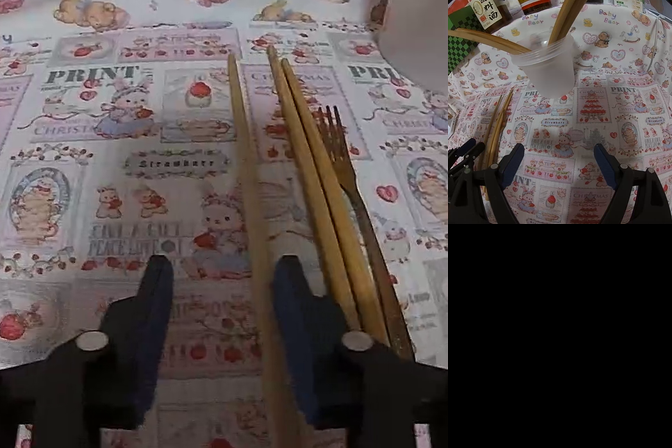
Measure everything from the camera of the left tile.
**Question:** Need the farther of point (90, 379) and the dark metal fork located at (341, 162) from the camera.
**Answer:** the dark metal fork located at (341, 162)

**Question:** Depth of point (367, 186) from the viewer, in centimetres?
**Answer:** roughly 16.2 centimetres

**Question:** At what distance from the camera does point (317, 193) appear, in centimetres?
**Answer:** roughly 15.3 centimetres

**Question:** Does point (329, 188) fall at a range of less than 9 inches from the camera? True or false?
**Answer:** true

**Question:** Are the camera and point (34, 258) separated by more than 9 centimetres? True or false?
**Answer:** true

